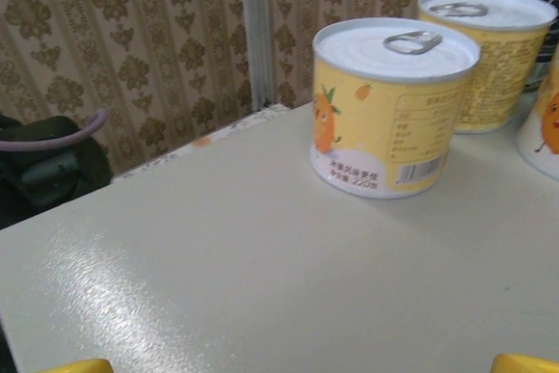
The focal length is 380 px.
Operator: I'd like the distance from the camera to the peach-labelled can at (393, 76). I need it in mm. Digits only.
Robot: 151
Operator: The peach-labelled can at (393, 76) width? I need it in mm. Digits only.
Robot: 67
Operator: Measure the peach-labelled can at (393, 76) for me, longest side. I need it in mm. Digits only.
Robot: 94
